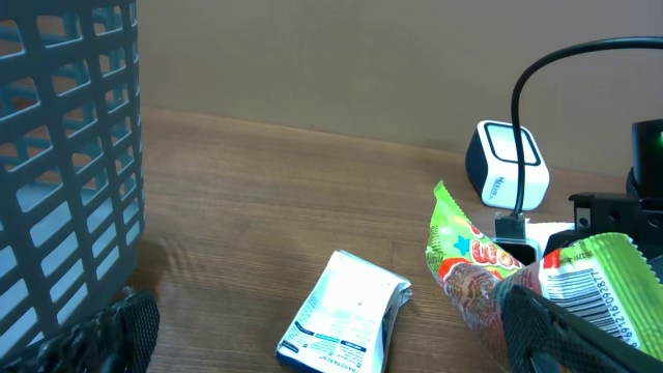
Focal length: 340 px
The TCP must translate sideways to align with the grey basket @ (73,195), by 15 centimeters left.
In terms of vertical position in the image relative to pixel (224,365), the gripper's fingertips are further up.
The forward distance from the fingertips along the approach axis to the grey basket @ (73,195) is 10 centimeters.
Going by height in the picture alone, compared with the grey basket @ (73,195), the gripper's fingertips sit lower.
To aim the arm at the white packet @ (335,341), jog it 0 centimeters right and 14 centimeters down.
